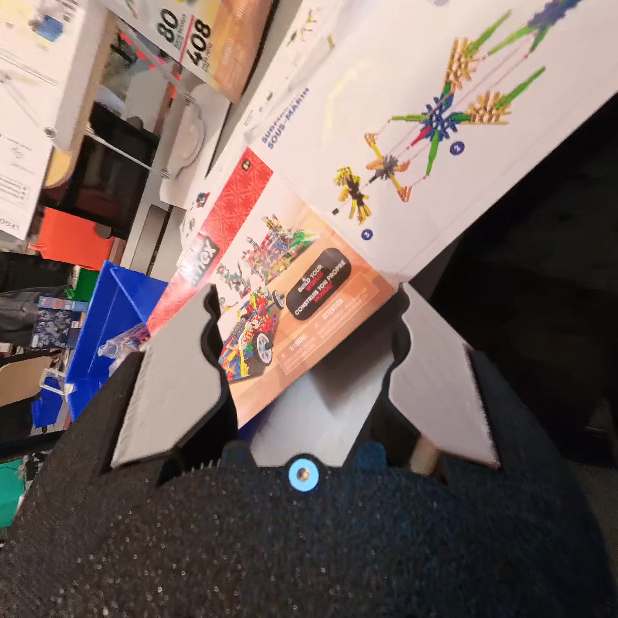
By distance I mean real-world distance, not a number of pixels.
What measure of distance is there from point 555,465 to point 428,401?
0.027 meters

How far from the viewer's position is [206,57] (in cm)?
35.7

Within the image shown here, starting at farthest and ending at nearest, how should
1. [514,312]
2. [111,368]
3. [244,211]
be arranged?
[111,368] → [244,211] → [514,312]

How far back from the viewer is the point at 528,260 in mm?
154

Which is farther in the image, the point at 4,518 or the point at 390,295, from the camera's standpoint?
the point at 4,518

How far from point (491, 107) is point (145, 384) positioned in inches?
6.96

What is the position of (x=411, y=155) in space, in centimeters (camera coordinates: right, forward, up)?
(5.3, 13.4, 8.0)

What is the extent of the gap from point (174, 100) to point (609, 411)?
2.623 feet

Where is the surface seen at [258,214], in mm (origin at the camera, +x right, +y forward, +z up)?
(-37, 189, 68)

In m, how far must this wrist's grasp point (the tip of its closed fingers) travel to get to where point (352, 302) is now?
0.028

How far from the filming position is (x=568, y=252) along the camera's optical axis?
144mm

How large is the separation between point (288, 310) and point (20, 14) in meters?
0.497

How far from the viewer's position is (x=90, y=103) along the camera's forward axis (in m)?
0.339

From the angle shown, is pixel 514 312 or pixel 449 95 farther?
pixel 514 312

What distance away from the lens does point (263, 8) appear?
14.32 inches

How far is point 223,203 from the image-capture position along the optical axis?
8.09 inches

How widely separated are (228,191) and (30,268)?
3.766 m

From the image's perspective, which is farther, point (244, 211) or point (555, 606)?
point (244, 211)

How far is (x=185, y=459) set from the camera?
62 millimetres

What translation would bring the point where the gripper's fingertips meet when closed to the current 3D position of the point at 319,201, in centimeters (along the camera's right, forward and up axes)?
(0.7, 1.1, 5.2)

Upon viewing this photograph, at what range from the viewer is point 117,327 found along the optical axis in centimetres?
42.0

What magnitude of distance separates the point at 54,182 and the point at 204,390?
46.0cm

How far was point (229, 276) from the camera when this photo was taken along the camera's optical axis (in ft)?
0.667

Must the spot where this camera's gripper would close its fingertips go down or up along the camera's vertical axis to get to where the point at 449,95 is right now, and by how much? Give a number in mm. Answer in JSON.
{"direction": "up", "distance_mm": 88}

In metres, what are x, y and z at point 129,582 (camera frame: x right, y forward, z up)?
(-0.027, 0.039, -0.041)

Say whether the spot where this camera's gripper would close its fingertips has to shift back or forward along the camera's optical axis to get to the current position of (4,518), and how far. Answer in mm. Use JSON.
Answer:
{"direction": "forward", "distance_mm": 1850}

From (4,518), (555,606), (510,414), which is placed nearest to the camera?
(555,606)
